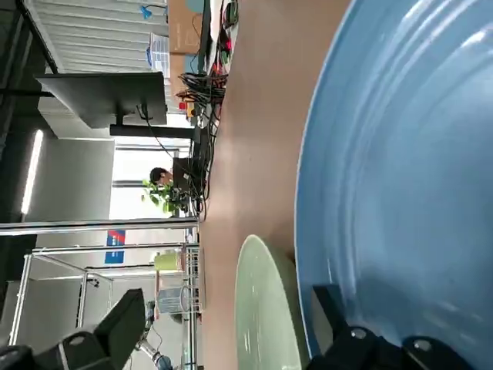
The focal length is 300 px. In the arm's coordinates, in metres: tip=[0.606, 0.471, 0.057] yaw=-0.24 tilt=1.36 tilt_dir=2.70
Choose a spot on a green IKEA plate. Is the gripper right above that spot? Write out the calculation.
Green IKEA plate: pixel (271, 343)
Going straight down, the gripper lands at: (338, 283)
Error right in the picture ≈ -0.113 m
Error up in the picture ≈ -0.080 m
Picture right, in the arm's axes = (cos(yaw), sin(yaw)) = (cos(-0.24), sin(-0.24)) = (0.971, -0.238)
Picture up, in the arm's axes = (-sin(yaw), cos(yaw)) = (0.238, 0.971)
Move = error right · picture right + error up · picture up = -0.113 · (0.971, -0.238) + (-0.080) · (0.238, 0.971) = (-0.129, -0.051) m
New position = tip + move = (0.606, 0.471) + (-0.129, -0.051) = (0.477, 0.420) m
Length of the move = √((-0.129)² + (-0.051)²) = 0.139 m
Lined up (within 0.02 m)? 0.139 ≥ 0.02, so no
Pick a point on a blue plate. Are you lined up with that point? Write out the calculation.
Blue plate: pixel (394, 193)
Going straight down, the gripper lands at: (338, 283)
Error right in the picture ≈ 0.049 m
Error up in the picture ≈ 0.048 m
Picture right, in the arm's axes = (cos(yaw), sin(yaw)) = (cos(-0.24), sin(-0.24)) = (0.971, -0.238)
Picture up, in the arm's axes = (-sin(yaw), cos(yaw)) = (0.238, 0.971)
Move = error right · picture right + error up · picture up = 0.049 · (0.971, -0.238) + 0.048 · (0.238, 0.971) = (0.059, 0.035) m
New position = tip + move = (0.606, 0.471) + (0.059, 0.035) = (0.665, 0.506) m
Length of the move = √(0.059² + 0.035²) = 0.069 m
Lined up (within 0.02 m)? 0.069 ≥ 0.02, so no
